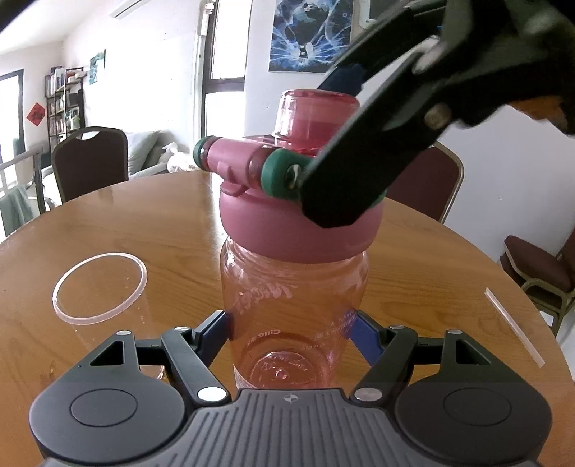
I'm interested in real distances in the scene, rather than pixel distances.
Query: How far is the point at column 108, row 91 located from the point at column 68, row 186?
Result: As the crow flies, the point at column 108, row 91 to the point at column 68, row 186 is 2.066m.
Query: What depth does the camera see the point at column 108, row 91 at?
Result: The range from the camera to the point at column 108, row 91 is 1.984m.
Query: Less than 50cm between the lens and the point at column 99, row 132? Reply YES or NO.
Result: NO.
